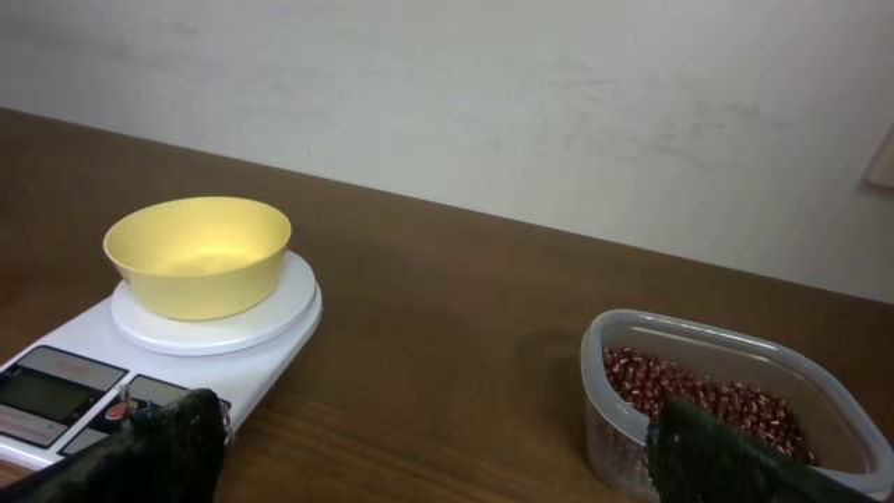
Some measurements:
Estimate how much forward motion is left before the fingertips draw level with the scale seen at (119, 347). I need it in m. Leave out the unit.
0.172
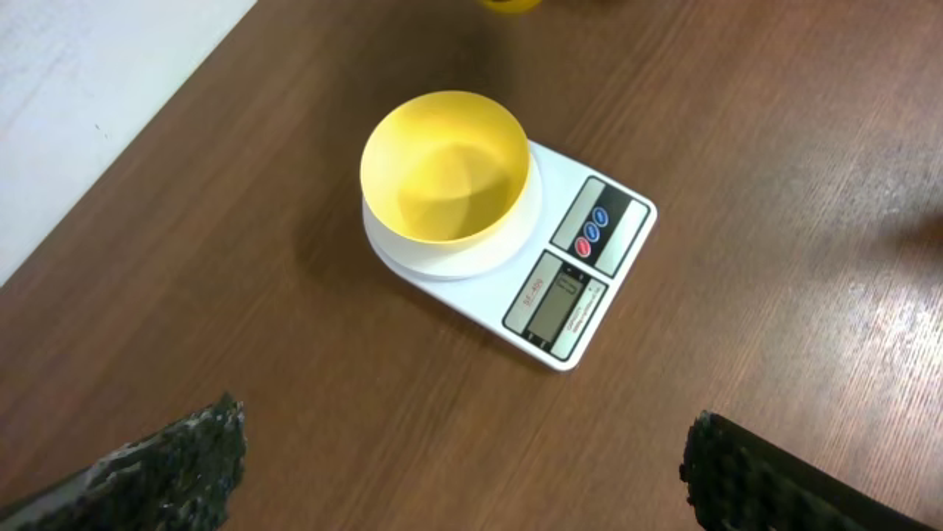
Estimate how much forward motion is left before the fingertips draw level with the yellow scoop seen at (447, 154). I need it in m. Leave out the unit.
0.309
